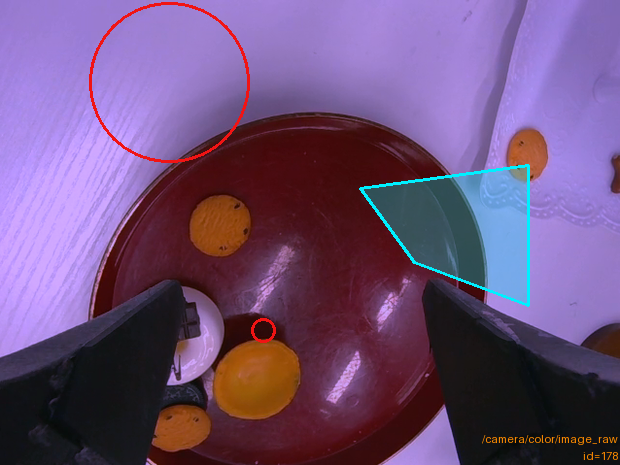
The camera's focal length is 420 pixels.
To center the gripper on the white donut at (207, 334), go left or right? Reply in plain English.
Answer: Aligning the TCP with the white donut at (207, 334) requires a shift to the left.
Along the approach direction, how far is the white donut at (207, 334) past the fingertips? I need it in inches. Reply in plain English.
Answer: Projected onto the approach axis, the distance from the fingertips to the white donut at (207, 334) comes to 1.8 inches.
